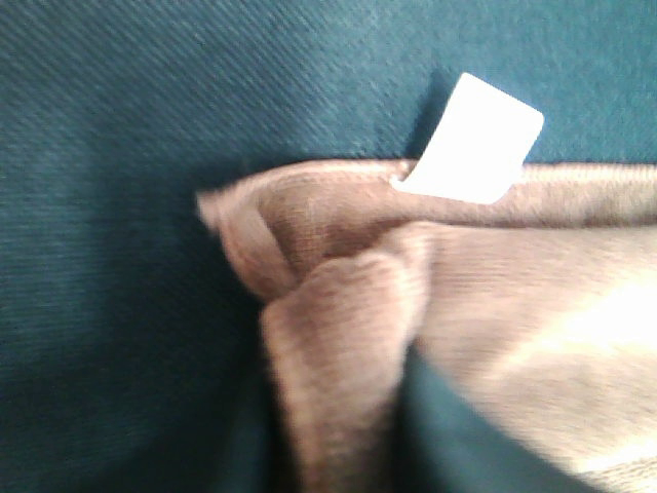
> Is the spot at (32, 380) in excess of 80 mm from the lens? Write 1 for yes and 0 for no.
1
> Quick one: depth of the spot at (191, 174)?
Approximately 113 mm
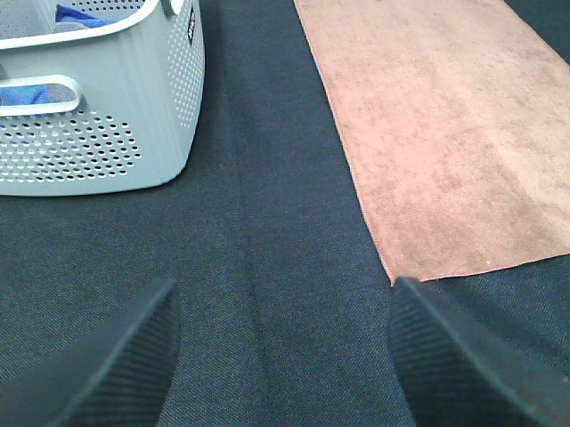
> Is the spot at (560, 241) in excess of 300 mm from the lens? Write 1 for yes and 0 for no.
1
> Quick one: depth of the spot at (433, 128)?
Approximately 521 mm
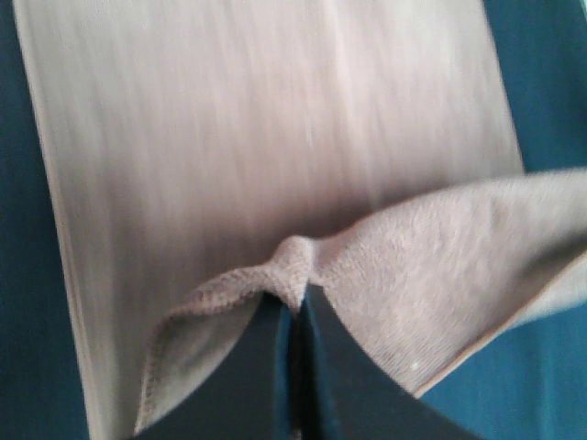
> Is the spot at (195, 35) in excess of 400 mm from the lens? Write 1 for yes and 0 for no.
0
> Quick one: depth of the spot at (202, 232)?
Approximately 213 mm
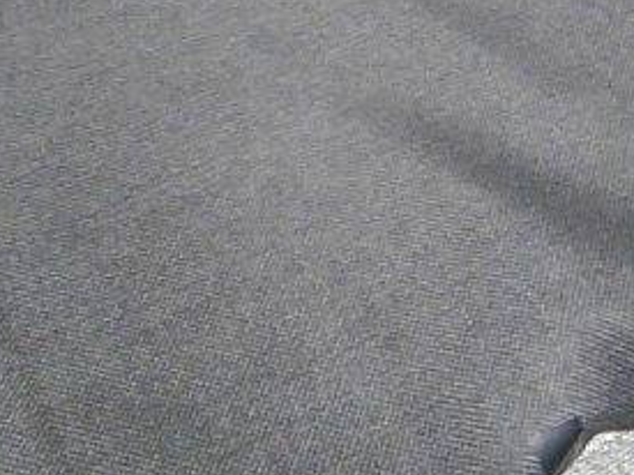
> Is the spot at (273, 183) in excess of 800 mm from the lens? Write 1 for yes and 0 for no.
0
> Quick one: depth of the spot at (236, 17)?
Approximately 439 mm
